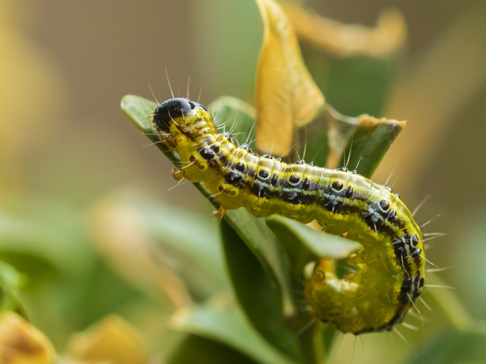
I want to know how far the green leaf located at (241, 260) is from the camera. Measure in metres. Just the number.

0.059

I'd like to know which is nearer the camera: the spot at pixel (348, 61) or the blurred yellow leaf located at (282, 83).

blurred yellow leaf located at (282, 83)

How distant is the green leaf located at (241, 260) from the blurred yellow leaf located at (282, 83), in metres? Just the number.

0.013

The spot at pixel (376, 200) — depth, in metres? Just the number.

0.063

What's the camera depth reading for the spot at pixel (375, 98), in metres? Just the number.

0.081

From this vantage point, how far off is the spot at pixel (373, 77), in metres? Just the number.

0.082

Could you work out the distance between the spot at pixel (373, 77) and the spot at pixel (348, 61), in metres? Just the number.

0.004

